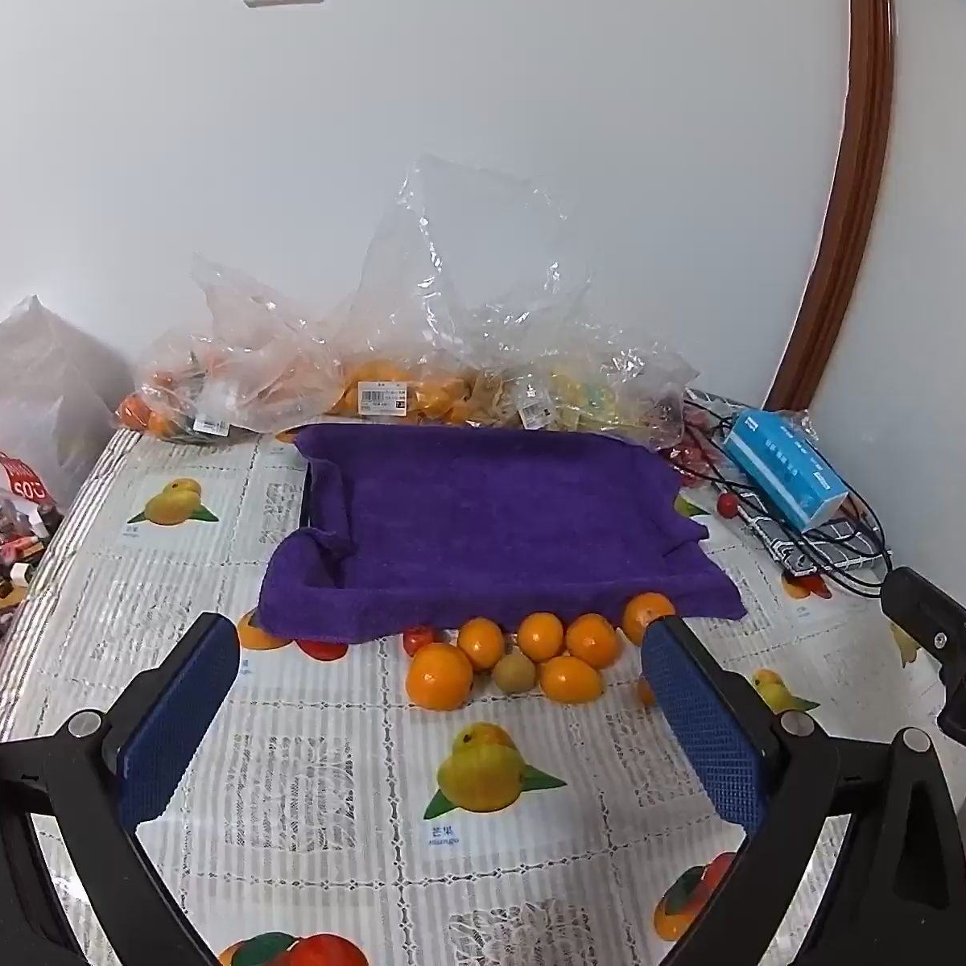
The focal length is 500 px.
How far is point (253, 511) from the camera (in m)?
0.410
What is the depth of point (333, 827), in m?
0.217
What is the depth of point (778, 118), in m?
0.409
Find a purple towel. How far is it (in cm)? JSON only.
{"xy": [442, 528], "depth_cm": 41.6}
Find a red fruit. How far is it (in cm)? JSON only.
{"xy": [415, 637], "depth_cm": 31.4}
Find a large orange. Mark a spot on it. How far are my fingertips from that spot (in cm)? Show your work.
Where the fingertips would meet: pixel (439, 606), depth ≈ 13.1 cm
Large orange: pixel (438, 680), depth ≈ 27.5 cm
Ahead = object depth − fingertip depth = 27.5 − 13.1 = 14.4 cm
Right of the fingertips ≈ -0.1 cm
Down from the fingertips ≈ 8.5 cm
Total distance = √(ahead² + right² + down²) = √(14.4² + (-0.1)² + 8.5²) = 16.7 cm
